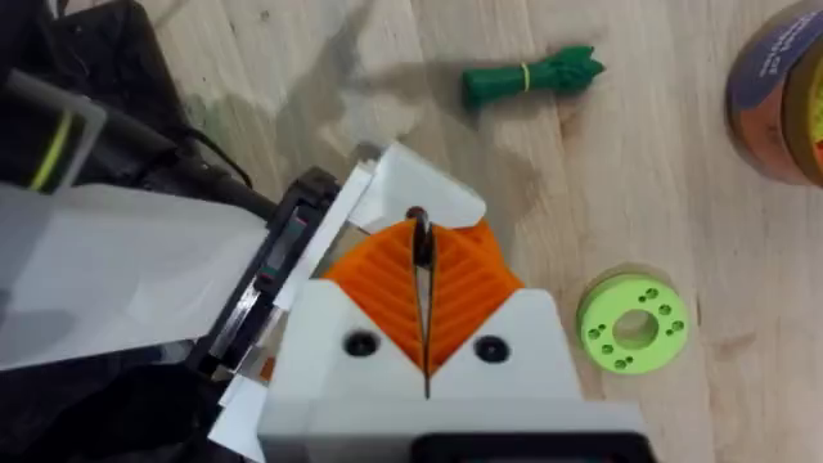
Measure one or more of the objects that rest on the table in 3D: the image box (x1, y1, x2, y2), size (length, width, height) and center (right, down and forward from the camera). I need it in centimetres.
green rubber-banded bundle: [462, 46, 606, 111]; [9.8, 3.2, 3.0]; [8.6, -11.2, 34.6] cm
lime green disc: [577, 274, 688, 374]; [9.2, 8.6, 2.0]; [18.6, 7.7, 40.4] cm

